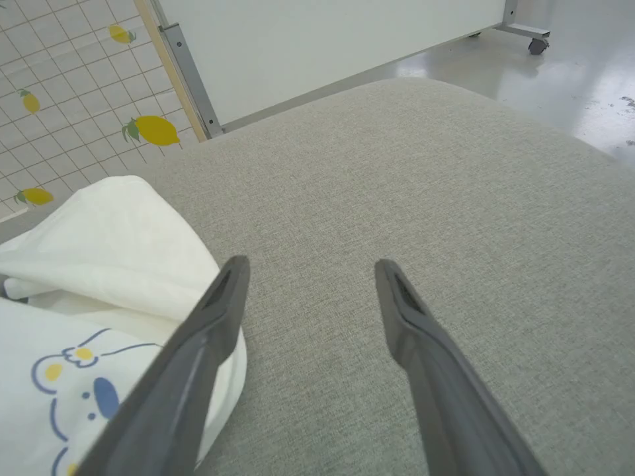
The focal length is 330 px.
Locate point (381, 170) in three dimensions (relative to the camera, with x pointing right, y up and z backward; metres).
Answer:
(0.054, 0.057, -0.280)

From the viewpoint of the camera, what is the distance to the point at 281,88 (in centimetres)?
102.8

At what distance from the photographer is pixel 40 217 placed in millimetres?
313

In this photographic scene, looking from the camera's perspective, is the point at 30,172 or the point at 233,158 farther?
the point at 30,172

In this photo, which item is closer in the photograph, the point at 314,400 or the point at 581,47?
the point at 314,400

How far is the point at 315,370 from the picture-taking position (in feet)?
0.565

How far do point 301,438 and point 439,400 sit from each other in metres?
0.110

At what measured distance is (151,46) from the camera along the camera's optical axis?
2.179 feet

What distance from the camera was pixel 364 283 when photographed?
0.668 ft

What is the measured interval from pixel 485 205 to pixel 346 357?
0.153m

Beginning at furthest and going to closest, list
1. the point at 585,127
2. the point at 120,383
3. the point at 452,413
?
the point at 585,127, the point at 120,383, the point at 452,413

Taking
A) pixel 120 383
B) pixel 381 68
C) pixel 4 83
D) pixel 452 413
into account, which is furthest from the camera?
pixel 381 68

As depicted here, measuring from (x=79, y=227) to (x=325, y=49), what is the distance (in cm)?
99.1

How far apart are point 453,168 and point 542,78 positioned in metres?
1.126

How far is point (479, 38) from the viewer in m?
1.361

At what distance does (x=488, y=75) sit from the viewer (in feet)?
3.738

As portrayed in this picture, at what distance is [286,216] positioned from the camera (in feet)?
0.825

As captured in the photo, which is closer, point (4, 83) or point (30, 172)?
point (4, 83)

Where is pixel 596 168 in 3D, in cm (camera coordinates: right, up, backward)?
(21.9, 5.4, -26.1)

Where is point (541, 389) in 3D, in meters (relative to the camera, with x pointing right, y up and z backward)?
(0.106, -0.072, -0.158)

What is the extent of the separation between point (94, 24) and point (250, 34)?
0.415 m

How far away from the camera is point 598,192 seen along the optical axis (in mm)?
242

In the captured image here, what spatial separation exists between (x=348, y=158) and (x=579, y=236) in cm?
17.8
